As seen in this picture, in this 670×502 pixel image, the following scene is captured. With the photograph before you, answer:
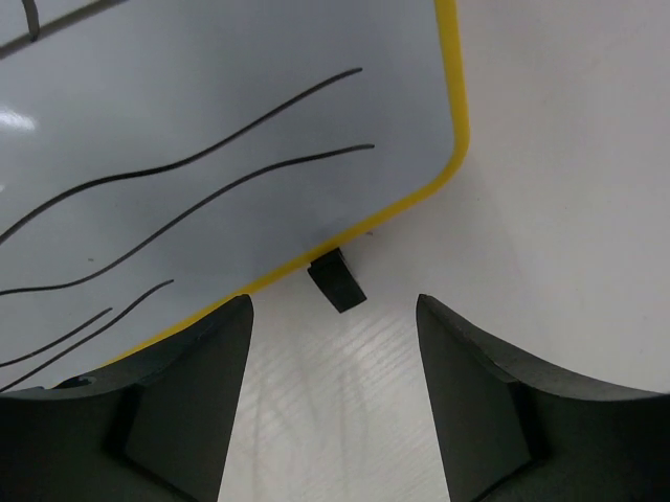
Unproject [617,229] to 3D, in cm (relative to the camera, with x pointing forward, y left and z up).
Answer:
(18.9, -13.0, 1.3)

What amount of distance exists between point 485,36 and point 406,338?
0.14 m

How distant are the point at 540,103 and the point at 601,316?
10.5 centimetres

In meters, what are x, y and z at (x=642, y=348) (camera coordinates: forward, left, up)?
(0.201, -0.151, -0.045)

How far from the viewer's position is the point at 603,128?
7.13 inches

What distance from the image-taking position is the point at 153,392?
73 mm

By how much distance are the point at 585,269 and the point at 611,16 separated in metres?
0.11

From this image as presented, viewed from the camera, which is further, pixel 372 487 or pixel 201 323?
pixel 372 487

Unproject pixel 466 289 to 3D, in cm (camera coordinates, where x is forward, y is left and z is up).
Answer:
(19.1, -6.0, -1.5)

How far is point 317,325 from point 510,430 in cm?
12.6

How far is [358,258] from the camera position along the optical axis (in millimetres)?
186

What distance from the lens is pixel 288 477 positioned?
20.4 cm

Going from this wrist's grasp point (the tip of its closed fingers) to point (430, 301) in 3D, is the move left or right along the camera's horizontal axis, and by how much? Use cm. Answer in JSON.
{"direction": "right", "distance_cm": 3.3}

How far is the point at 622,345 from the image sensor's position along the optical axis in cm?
20.0

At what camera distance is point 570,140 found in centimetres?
18.1

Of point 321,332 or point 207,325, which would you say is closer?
point 207,325

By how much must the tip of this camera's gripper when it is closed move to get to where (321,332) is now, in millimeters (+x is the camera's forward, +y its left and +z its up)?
(42, 6, -17)

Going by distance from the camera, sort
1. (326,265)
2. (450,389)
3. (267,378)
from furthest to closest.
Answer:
(267,378) → (326,265) → (450,389)

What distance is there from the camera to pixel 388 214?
17.7 centimetres

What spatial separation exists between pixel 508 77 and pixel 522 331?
0.379ft

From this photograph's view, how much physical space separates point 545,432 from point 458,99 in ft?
0.49

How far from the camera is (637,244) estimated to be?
0.19m

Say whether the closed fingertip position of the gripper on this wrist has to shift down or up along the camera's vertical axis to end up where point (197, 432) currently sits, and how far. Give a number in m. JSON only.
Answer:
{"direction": "down", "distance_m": 0.024}

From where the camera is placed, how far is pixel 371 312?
191mm

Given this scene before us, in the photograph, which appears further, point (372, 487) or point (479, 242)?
point (372, 487)

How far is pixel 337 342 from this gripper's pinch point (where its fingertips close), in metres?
0.05

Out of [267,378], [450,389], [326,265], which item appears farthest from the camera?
[267,378]
